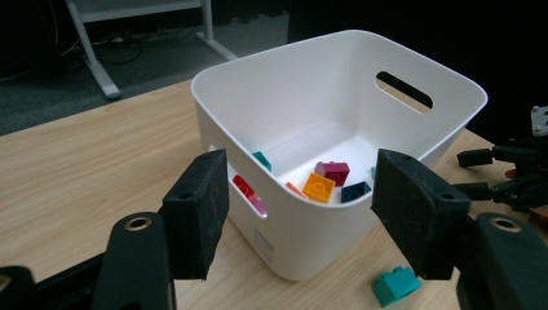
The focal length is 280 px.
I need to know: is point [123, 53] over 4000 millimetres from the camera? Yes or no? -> No.
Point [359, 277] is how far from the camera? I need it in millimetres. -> Roughly 288 millimetres.
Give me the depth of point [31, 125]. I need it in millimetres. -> Roughly 1266 millimetres.
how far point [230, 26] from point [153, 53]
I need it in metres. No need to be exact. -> Roughly 0.71 metres.
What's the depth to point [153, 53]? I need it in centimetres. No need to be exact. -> Roughly 182 centimetres.
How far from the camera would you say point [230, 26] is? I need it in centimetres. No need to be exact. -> Roughly 224 centimetres.
